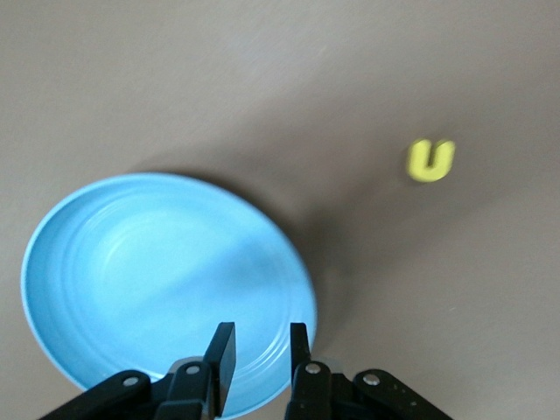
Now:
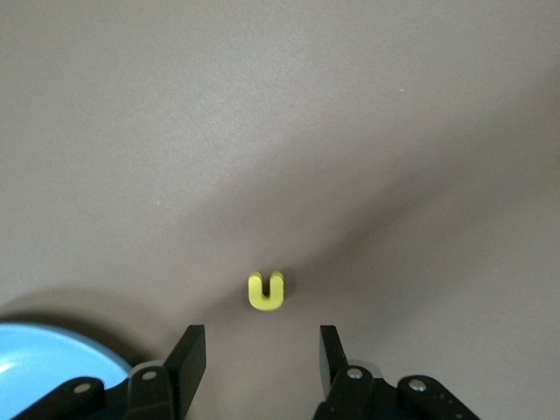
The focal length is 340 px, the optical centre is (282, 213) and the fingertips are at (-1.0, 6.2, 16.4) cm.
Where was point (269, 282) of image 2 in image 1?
[434, 151]
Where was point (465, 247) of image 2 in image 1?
out of view
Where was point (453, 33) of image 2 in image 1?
out of view
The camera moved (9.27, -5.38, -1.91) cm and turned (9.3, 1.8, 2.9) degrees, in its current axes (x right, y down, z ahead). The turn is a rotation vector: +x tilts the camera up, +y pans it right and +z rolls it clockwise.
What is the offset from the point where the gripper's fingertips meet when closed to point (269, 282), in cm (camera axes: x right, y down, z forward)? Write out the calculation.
Match in image 1: (434, 151)
Lens distortion: small
With the camera's turn undone = (434, 151) rotated by (-9.3, -1.8, -2.9) degrees = (417, 200)
Disparity in x = 417 - 269 = 148 px
Pixels from centre = 417 - 282 = 135 px
Depth = (focal length * move right - pixels from centre * move ahead) / disparity = (340 * 9.27 - 135 * (-1.91)) / 148 = (3151.8 - (-257.85)) / 148 = 3409.65 / 148 = 23.0 cm
Right of the camera = (x - centre x) * depth / focal length = (269 - 282) * 23.0 / 340 = -0.9 cm
Down from the camera = (y - centre y) * depth / focal length = (282 - 213) * 23.0 / 340 = 4.7 cm
From the fingertips = (right, down, depth) - fingertips = (-0.9, 4.7, 23.0) - (-1.0, 6.2, 16.4) = (0.1, -1.5, 6.6) cm
Between the fingers? no
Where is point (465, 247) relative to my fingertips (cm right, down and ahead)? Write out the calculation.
Match in image 1: out of view, so can't triangulate
Depth ≈ 22.8 cm
Right of the camera = (x - centre x) * depth / focal length = (465 - 282) * 22.8 / 340 = 12.3 cm
Down from the camera = (y - centre y) * depth / focal length = (247 - 213) * 22.8 / 340 = 2.3 cm
From the fingertips = (right, down, depth) - fingertips = (12.3, 2.3, 22.8) - (-1.0, 6.2, 16.4) = (13.3, -3.9, 6.4) cm
Between the fingers? no
